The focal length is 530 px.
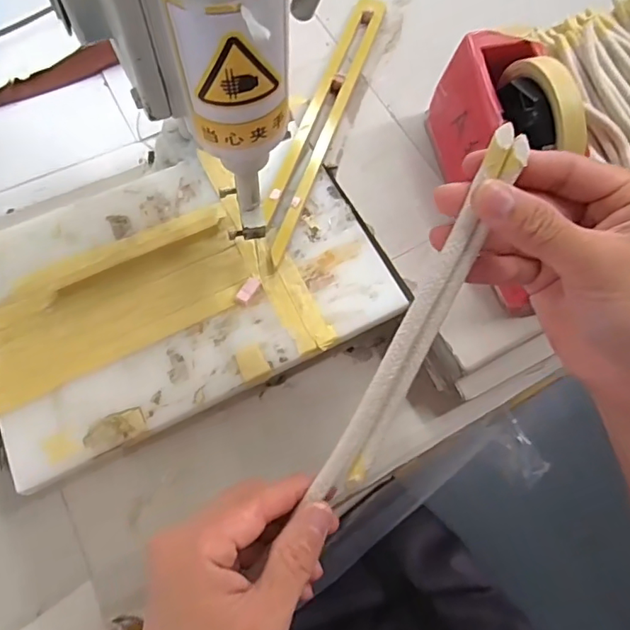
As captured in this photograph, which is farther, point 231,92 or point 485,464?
point 485,464

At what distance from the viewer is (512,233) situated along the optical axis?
23.0 centimetres

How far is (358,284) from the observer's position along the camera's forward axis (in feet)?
1.348

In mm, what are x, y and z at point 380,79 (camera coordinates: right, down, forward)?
(61, -223, 478)

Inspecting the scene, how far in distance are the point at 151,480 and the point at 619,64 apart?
1.738ft

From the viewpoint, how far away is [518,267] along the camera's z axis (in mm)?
265

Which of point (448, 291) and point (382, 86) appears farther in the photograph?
point (382, 86)

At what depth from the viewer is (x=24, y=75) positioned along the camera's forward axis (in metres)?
0.522

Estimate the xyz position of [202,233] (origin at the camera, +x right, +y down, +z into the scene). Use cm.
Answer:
(-8.9, -6.6, 41.3)

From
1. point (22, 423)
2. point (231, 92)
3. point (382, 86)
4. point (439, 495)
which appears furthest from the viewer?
point (439, 495)

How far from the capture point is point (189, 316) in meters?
0.395

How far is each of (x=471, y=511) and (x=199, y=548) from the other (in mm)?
439

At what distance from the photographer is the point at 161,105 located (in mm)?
251

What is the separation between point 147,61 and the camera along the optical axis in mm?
225

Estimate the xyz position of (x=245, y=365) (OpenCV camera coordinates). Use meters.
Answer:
(-0.050, 0.034, 0.385)

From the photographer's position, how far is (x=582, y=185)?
9.33 inches

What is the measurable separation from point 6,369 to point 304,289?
21.9cm

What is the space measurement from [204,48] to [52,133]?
1.222ft

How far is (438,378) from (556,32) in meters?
0.345

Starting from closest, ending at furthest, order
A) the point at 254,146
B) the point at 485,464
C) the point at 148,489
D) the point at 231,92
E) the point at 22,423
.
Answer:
the point at 231,92, the point at 254,146, the point at 22,423, the point at 148,489, the point at 485,464

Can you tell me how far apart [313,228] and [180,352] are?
0.470ft

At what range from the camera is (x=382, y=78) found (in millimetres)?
478

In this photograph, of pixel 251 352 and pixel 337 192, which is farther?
pixel 337 192
